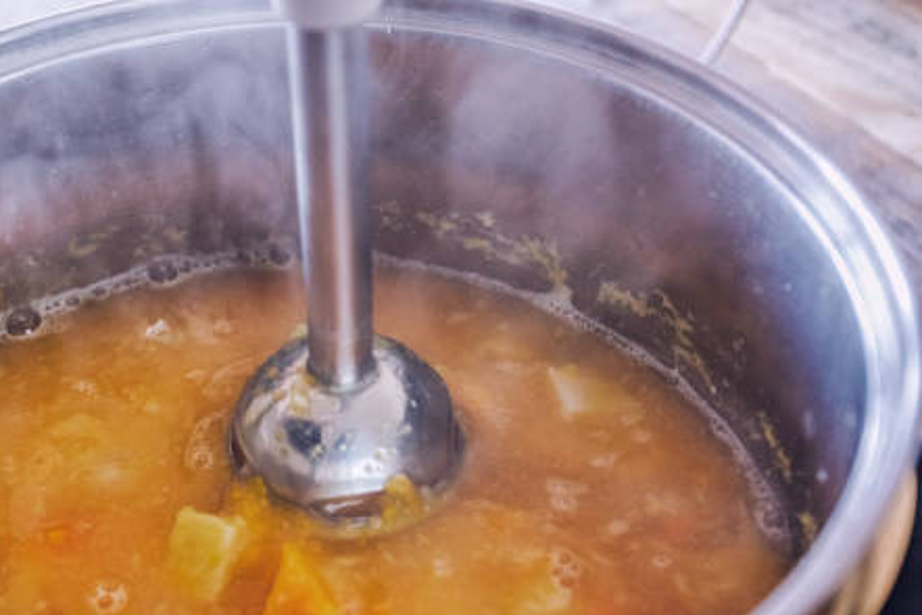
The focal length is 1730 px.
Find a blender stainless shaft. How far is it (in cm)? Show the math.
Position in the image: (334, 201)
Edges: (322, 30), (338, 388)
Size in the image = sqrt((338 - 322)^2 + (388 - 30)^2) = 358 px
Physical size ≈ 9.5 cm
Distance from the camera = focal length * physical size / size in the image = 1730 * 9.5 / 358 = 45.9 cm
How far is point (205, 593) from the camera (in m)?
0.51
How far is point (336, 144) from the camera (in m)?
0.45
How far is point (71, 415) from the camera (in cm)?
57.3
